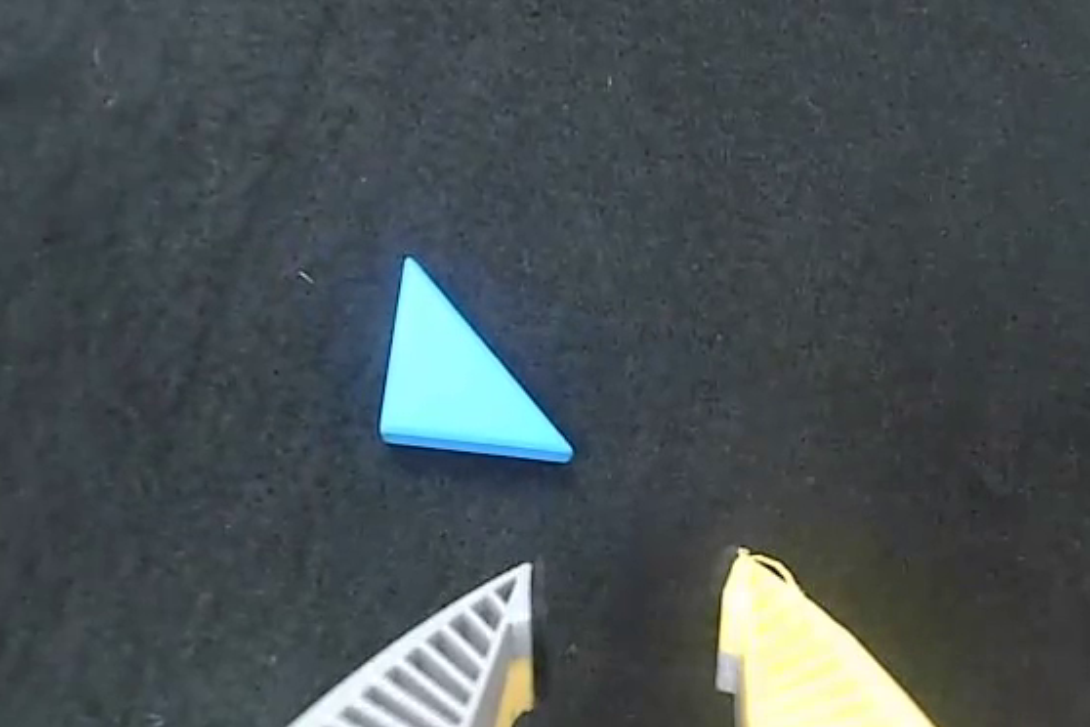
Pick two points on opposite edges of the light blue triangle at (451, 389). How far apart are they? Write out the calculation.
Physical size ≈ 2.4 cm
Endpoints: (389, 442), (494, 354)
Size in the image = √((494 - 389)² + (442 - 354)²) = 137 px
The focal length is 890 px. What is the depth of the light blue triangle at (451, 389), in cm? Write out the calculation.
Distance from the camera = focal length × physical size / size in the image = 890 × 2.4 / 137 = 15.6 cm
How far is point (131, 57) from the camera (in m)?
0.175
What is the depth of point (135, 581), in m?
0.151
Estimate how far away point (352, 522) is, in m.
0.158
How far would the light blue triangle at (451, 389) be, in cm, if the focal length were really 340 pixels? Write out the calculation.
Distance from the camera = focal length × physical size / size in the image = 340 × 2.4 / 137 = 6.0 cm
